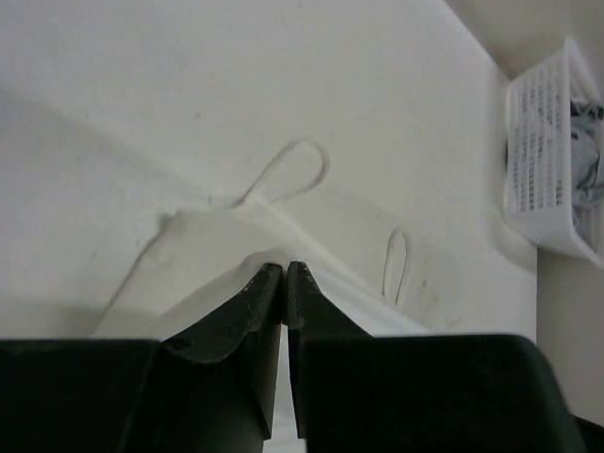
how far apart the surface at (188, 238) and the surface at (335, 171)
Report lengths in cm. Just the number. 17.4
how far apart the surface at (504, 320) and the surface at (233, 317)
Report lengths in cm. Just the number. 65.5
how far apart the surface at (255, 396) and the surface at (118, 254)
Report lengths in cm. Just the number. 20.6
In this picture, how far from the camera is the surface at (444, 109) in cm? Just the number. 56.5
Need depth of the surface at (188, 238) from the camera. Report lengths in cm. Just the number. 29.1
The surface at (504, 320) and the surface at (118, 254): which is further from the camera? surface at (504, 320)
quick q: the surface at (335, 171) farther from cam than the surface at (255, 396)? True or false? True.
